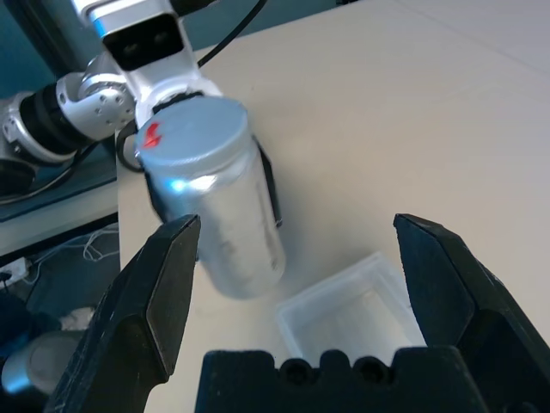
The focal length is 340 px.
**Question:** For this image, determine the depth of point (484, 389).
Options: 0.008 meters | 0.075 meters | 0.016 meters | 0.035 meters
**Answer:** 0.075 meters

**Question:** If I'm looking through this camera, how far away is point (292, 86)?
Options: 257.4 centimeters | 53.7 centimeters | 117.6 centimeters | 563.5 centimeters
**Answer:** 53.7 centimeters

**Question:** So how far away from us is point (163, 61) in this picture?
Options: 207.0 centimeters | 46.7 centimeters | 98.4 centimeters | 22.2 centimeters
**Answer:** 22.2 centimeters

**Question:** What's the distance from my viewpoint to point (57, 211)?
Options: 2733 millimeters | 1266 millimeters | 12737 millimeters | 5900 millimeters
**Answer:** 1266 millimeters

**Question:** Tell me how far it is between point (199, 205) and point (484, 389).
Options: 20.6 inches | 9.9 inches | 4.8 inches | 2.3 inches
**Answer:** 4.8 inches

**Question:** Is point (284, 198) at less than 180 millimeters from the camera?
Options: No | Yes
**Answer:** No

